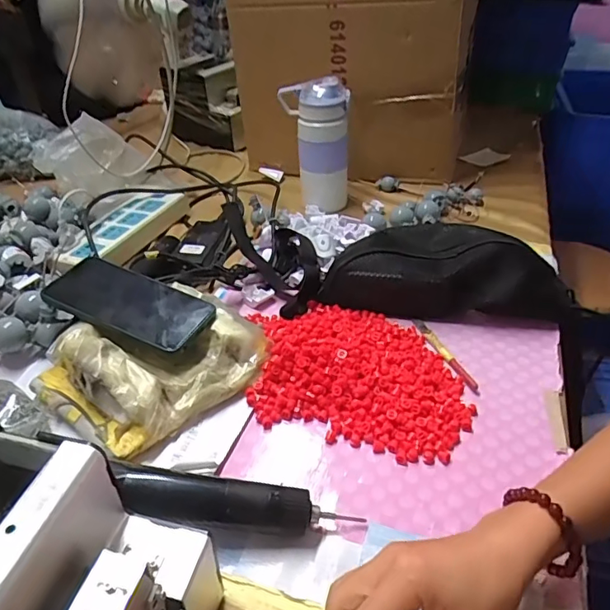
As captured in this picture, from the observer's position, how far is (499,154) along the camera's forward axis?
43.12 inches

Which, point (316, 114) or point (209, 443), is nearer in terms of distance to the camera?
point (209, 443)

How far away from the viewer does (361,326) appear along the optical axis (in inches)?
22.68

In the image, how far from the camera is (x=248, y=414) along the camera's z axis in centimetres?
49.0

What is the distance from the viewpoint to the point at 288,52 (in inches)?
41.64

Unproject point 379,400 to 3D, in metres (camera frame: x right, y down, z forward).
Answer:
(0.069, 0.089, 0.484)

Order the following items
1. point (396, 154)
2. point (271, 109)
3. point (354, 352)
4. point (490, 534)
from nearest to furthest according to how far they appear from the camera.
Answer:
point (490, 534) < point (354, 352) < point (396, 154) < point (271, 109)

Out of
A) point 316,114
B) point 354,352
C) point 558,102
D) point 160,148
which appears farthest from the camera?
point 558,102

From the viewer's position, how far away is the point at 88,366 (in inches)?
18.28

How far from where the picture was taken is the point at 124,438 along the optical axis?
438 mm

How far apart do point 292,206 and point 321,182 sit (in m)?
0.113

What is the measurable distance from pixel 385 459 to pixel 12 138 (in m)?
1.058

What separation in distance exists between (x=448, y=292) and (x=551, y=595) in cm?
31.3

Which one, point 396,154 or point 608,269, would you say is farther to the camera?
point 608,269

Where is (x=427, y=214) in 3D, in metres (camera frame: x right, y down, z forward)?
(0.191, -0.141, 0.809)

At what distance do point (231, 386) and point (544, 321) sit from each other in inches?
14.10

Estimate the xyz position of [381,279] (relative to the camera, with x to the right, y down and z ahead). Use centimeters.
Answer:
(8.8, -2.9, 60.2)

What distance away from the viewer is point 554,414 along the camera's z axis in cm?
48.2

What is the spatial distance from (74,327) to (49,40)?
95.9cm

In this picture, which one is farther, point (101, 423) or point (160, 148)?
point (160, 148)

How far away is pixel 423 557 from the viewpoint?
0.281 meters

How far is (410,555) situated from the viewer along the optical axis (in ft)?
0.931

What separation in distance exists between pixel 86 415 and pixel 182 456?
3.80 inches
